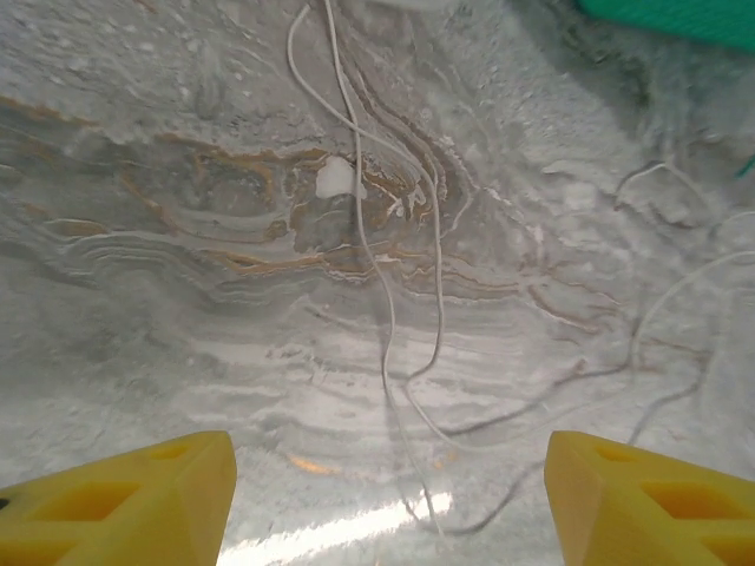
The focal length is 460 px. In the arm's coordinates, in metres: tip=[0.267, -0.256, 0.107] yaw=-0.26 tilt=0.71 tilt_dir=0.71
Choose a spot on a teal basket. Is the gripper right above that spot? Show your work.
Teal basket: pixel (724, 22)
Spot straight below the gripper: (287, 403)
Error right in the picture ≈ 0.227 m
Error up in the picture ≈ 0.196 m
Picture right, in the arm's axes = (cos(yaw), sin(yaw)) = (cos(-0.26), sin(-0.26)) = (0.966, -0.257)
Picture up, in the arm's axes = (-sin(yaw), cos(yaw)) = (0.257, 0.966)
Move = error right × picture right + error up × picture up = 0.227 × (0.966, -0.257) + 0.196 × (0.257, 0.966) = (0.270, 0.131) m
Goal = tip + move = (0.267, -0.256) + (0.270, 0.131) = (0.537, -0.125) m
Distance to move = √(0.270² + 0.131²) = 0.300 m
Lined up (within 0.02 m)? 0.300 ≥ 0.02, so no
